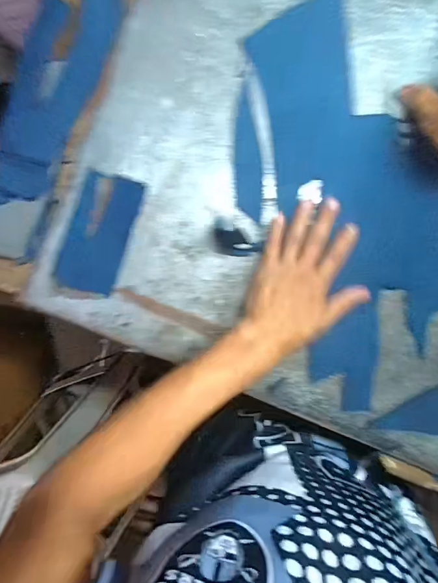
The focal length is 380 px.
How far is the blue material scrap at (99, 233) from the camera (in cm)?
43.6
